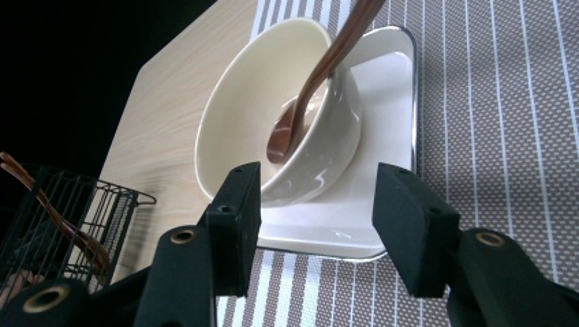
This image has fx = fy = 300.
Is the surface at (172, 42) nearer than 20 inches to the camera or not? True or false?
False

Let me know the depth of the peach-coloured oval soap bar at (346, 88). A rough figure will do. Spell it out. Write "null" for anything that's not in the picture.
null

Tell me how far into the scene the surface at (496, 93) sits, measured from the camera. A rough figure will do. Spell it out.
Six inches

